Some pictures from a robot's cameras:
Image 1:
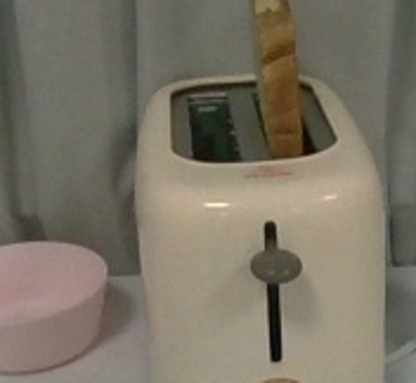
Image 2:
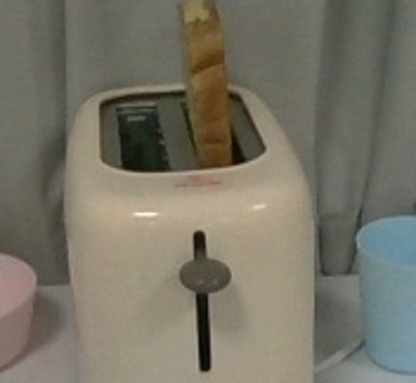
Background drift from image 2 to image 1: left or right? right
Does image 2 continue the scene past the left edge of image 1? no
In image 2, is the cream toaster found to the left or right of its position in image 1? left
